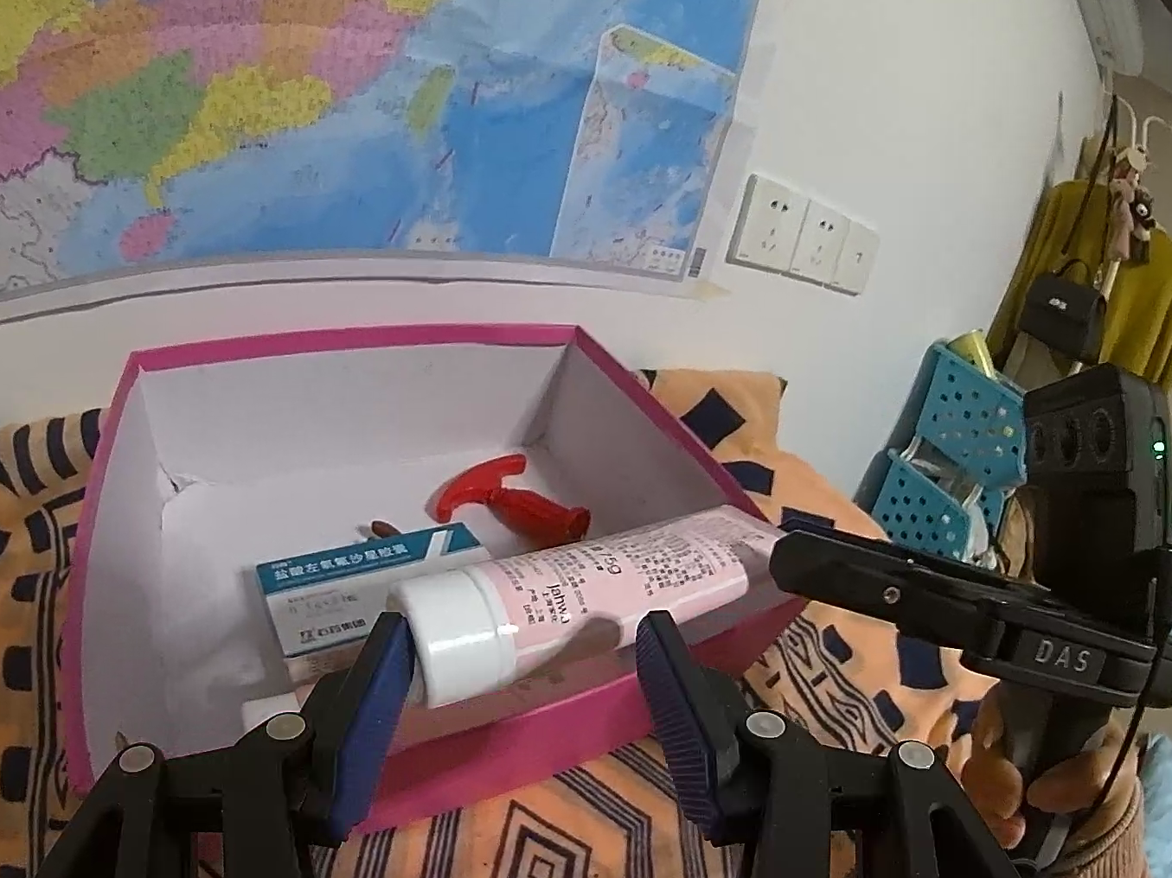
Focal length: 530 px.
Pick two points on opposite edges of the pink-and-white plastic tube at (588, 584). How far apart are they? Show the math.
True size ≈ 2.9 cm
Opposite edges: (576, 544), (608, 648)
Apparent size = √((608 - 576)² + (648 - 544)²) = 109 px
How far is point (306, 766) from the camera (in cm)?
7.1
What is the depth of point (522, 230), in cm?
33.8
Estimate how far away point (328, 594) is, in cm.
22.7
